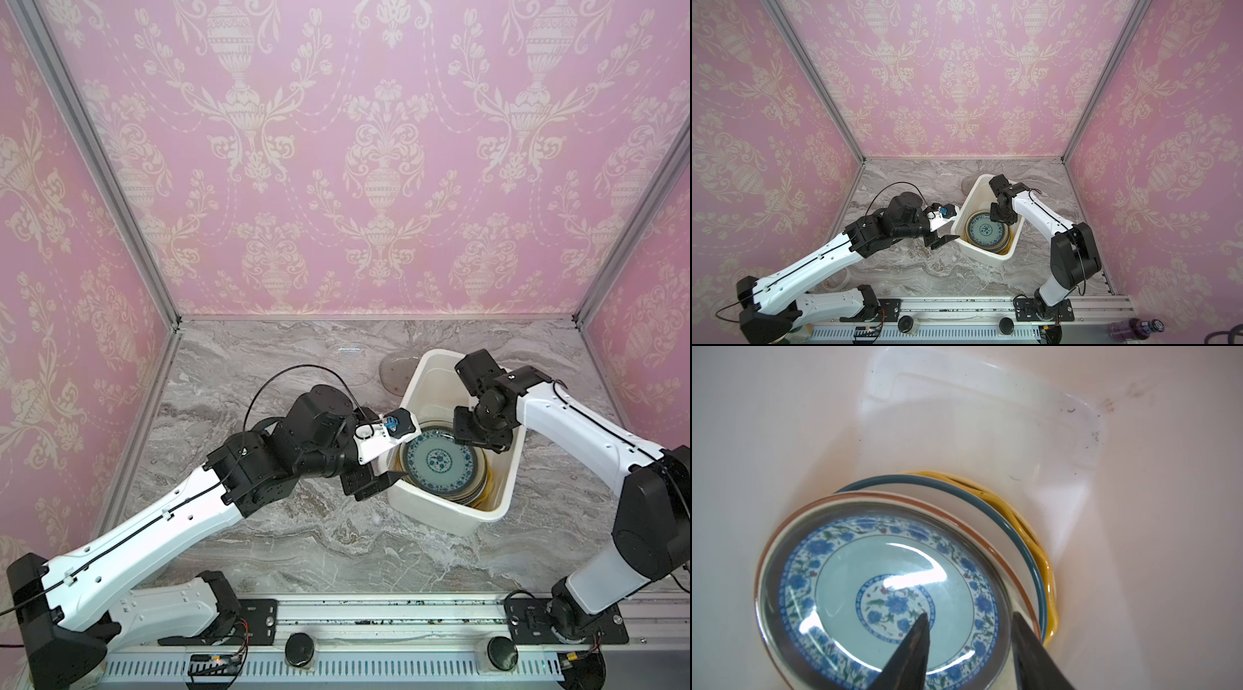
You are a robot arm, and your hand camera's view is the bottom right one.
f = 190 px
In the left-right direction, the wavy yellow plate located at 1043,566 is displaced from the claw by 5.1 cm to the right.
Lining my fingers up with the teal patterned plate located at 870,584 takes a sideways move of 6.4 cm to the left.
The teal patterned plate located at 870,584 lies ahead of the gripper tips, along the gripper axis, by 3.1 cm.
From the viewpoint of this photo, the wavy yellow plate located at 1043,566 is 13.3 cm away.
